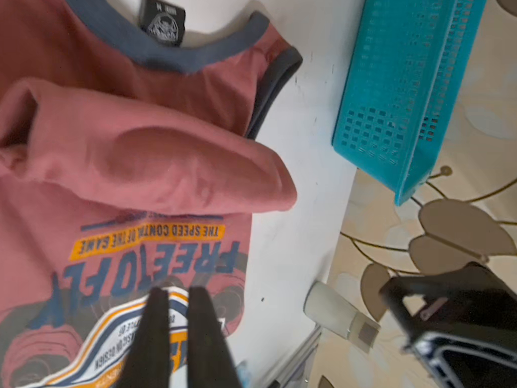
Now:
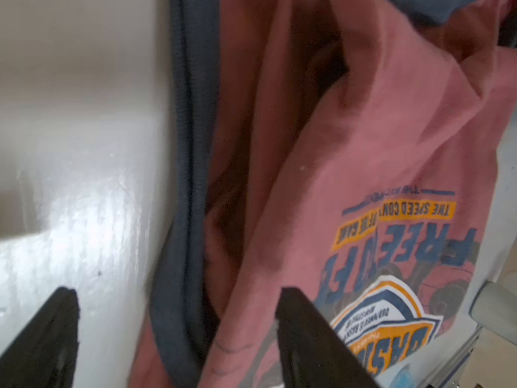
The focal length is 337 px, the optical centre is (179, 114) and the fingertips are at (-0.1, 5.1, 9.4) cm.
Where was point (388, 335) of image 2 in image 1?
[176, 340]
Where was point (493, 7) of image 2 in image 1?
[246, 63]
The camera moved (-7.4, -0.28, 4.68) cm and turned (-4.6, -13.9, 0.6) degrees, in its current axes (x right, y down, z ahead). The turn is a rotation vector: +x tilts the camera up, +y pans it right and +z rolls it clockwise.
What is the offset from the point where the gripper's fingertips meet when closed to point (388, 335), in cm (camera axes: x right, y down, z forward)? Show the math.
Same point in image 1: (176, 340)
Lens distortion: small
Corrected for the turn = (176, 340) rotated by (4.6, 13.9, -0.6) degrees = (260, 308)
Parallax in x = 260 - 388 = -128 px
Pixels from centre = 260 - 179 = 81 px
Depth = (focal length · move right - pixels from centre · move ahead) / parallax = (337 · (-7.4) - 81 · 4.68) / (-128) = (-2493.8 - 379.08) / (-128) = -2872.88 / (-128) = 22.4 cm
Right of the camera ≈ 13.9 cm
Down from the camera ≈ 13.8 cm
Offset = (right, down, depth) - fingertips = (13.9, 13.8, 22.4) - (-0.1, 5.1, 9.4) = (14.0, 8.7, 13.0) cm
If I closed now, would that point be between the fingertips? no
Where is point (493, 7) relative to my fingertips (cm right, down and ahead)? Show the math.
Same point in image 1: (246, 63)
Lens distortion: small
Corrected for the turn = (246, 63) rotated by (4.6, 13.9, -0.6) degrees = (338, 28)
Parallax in x = 338 - 493 = -155 px
Pixels from centre = 338 - 179 = 159 px
Depth = (focal length · move right - pixels from centre · move ahead) / parallax = (337 · (-7.4) - 159 · 4.68) / (-155) = (-2493.8 - 744.12) / (-155) = -3237.92 / (-155) = 20.9 cm
Right of the camera ≈ 19.5 cm
Down from the camera ≈ -6.2 cm
Offset = (right, down, depth) - fingertips = (19.5, -6.2, 20.9) - (-0.1, 5.1, 9.4) = (19.6, -11.3, 11.5) cm
If I closed now, would that point be between the fingertips? no
